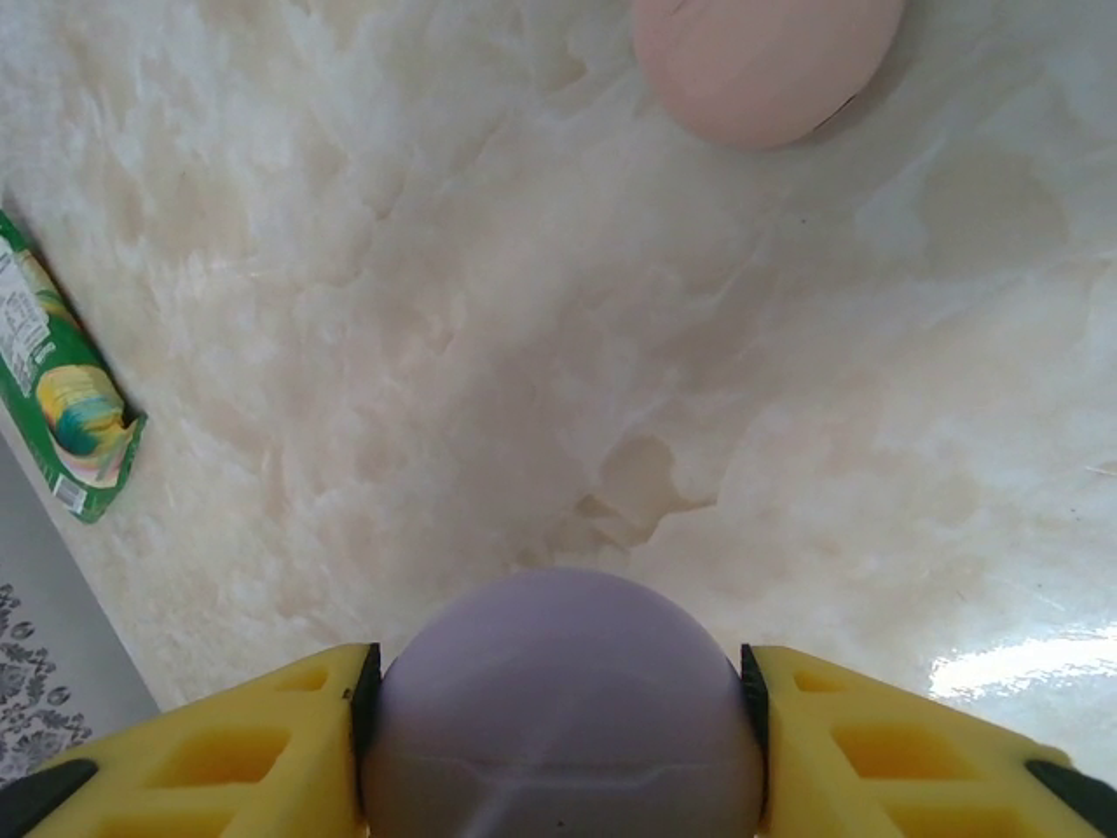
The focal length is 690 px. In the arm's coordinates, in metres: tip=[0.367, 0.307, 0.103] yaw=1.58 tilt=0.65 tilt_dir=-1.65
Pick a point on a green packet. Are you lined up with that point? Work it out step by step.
Green packet: pixel (79, 428)
Where the gripper would land if lowered straight down: (563, 685)
Offset right in the picture ≈ -0.369 m
Offset up in the picture ≈ -0.074 m, ignoring height (the point only appears above the landing spot because of the viewpoint)
Picture right, in the arm's axes = (cos(yaw), sin(yaw)) = (cos(1.58), sin(1.58)) = (-0.009, 1.000)
Picture up, in the arm's axes = (-sin(yaw), cos(yaw)) = (-1.000, -0.009)
Move = offset right * picture right + offset up * picture up = -0.369 * (-0.009, 1.000) + (-0.074) * (-1.000, -0.009) = (0.077, -0.368) m
Goal = tip + move = (0.367, 0.307) + (0.077, -0.368) = (0.444, -0.061) m
Distance to move = sqrt(0.077^2 + (-0.368)^2) = 0.376 m
Lined up (within 0.02 m)? 0.376 >= 0.02, so no
